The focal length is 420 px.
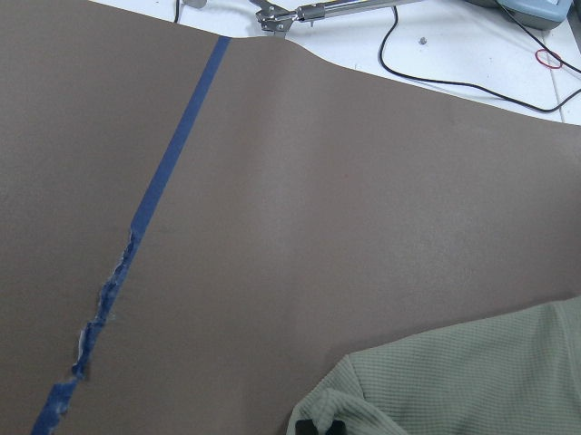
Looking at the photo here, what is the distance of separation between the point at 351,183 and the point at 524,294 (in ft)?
0.440

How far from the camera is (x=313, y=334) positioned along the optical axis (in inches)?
9.37

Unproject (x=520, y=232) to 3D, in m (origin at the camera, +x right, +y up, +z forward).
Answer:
(0.163, -0.009, 0.300)

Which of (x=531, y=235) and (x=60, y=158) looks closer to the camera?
(x=60, y=158)

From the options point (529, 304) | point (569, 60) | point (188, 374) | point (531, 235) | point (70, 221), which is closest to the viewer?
point (188, 374)

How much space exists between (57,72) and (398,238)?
272 mm

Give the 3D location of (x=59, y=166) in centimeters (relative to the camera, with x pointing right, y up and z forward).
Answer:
(-14.7, 3.4, 26.9)

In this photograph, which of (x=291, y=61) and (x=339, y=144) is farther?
(x=291, y=61)

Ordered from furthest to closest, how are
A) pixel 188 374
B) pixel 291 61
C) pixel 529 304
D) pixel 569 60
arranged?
pixel 569 60, pixel 291 61, pixel 529 304, pixel 188 374

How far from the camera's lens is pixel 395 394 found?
8.88 inches

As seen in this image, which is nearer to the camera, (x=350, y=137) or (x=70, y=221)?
(x=70, y=221)

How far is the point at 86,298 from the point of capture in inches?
8.99

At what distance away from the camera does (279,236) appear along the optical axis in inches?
10.53

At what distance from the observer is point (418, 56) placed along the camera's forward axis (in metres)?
0.567

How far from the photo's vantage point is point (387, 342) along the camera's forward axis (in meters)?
0.244

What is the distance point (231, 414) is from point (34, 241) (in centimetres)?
14.8

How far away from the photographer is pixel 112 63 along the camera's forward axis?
1.059 ft

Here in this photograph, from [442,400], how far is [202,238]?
0.164 metres

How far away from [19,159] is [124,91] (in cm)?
8.7

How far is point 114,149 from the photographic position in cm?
28.2

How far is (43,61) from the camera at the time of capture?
12.33 inches

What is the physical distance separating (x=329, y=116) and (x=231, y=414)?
0.734ft

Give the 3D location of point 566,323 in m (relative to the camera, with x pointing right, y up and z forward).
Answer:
(0.175, -0.066, 0.267)
